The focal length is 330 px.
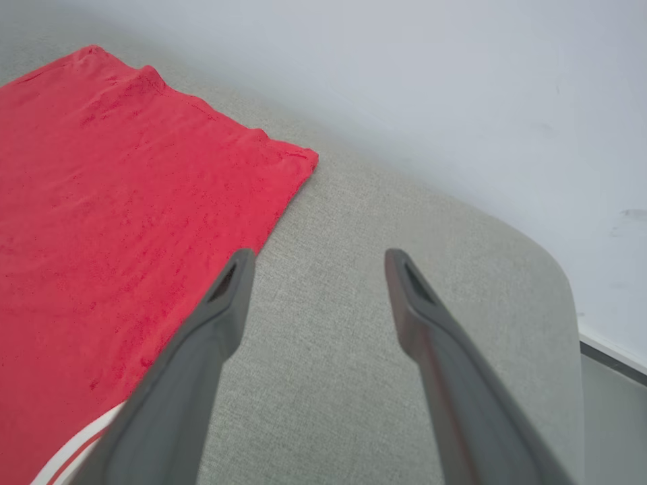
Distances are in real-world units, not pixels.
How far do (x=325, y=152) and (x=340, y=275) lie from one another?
17.1 cm

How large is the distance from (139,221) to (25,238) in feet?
0.28

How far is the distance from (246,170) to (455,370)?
318mm

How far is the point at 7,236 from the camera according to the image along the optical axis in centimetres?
25.0

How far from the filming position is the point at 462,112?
1.619 ft

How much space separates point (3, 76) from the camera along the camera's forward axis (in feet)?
1.08

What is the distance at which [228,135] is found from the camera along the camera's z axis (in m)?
0.38

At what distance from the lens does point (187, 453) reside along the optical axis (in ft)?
0.20

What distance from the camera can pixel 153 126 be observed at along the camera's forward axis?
1.152 ft

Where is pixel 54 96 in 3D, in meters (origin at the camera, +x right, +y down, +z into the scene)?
(-0.288, -0.157, 0.336)

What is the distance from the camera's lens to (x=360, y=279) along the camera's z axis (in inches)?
12.51

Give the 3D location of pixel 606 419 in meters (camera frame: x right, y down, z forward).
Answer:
(0.646, 0.404, 0.741)

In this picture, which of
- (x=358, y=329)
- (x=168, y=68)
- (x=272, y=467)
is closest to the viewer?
(x=272, y=467)

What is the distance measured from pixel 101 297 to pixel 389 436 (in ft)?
0.82

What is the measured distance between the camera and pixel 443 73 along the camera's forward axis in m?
0.47

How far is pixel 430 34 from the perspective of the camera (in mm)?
436

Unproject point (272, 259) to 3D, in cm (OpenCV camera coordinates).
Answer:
(-4.7, 1.6, 30.3)

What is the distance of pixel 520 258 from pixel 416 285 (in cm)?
38.8

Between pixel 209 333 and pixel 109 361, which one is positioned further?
pixel 109 361

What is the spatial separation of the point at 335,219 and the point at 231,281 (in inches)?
10.32

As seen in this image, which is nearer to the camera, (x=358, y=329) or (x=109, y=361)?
(x=109, y=361)

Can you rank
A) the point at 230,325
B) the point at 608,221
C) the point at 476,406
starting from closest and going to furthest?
the point at 476,406 → the point at 230,325 → the point at 608,221

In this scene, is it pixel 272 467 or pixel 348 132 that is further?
pixel 348 132
